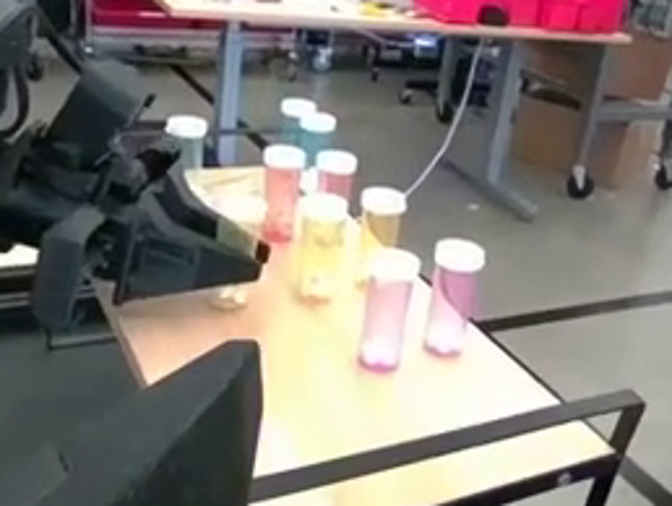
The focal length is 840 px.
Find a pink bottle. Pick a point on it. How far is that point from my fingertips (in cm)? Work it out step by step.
Where the fingertips would meet: at (479, 369), depth ≈ 10.9 cm
Pink bottle: at (459, 256), depth ≈ 45.3 cm
Forward = object depth - fingertip depth = 45.3 - 10.9 = 34.4 cm
Right of the fingertips ≈ 2.3 cm
Down from the fingertips ≈ -0.2 cm
Distance = √(forward² + right² + down²) = √(34.4² + 2.3² + (-0.2)²) = 34.5 cm
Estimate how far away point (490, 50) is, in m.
3.867
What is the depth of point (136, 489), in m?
0.068
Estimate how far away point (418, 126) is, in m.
4.215
